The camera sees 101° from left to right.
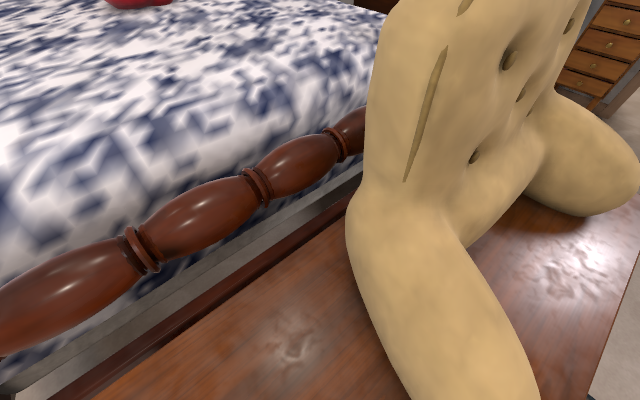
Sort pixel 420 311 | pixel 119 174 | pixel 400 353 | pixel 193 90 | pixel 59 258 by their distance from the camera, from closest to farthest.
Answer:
pixel 420 311 < pixel 400 353 < pixel 59 258 < pixel 119 174 < pixel 193 90

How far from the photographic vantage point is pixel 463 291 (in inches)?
11.78

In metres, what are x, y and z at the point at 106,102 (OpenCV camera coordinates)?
(-0.399, -0.182, 0.498)

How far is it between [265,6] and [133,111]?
2.367ft

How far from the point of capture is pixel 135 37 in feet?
2.43

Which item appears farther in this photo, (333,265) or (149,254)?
(333,265)

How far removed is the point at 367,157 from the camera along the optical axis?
1.215 feet

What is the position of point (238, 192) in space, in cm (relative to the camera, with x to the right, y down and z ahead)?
(-13.4, -1.2, 43.7)

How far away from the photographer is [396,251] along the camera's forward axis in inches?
12.85

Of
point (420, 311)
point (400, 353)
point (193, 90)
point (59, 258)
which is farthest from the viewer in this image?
point (193, 90)

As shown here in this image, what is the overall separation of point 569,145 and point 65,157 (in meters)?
0.86

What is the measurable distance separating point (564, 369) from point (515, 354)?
7.83 inches

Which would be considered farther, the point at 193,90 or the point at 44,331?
the point at 193,90

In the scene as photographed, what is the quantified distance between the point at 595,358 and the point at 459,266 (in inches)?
11.82

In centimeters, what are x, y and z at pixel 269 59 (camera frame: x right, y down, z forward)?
(-12.4, -34.4, 65.4)

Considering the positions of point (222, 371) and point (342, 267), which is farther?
point (342, 267)

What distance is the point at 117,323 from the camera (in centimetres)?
65.5

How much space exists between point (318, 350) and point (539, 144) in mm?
538

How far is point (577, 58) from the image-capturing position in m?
1.63

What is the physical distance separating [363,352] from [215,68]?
0.65 meters

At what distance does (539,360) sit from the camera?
1.285ft

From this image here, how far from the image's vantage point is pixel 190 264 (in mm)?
647

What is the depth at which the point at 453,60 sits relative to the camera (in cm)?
25.0
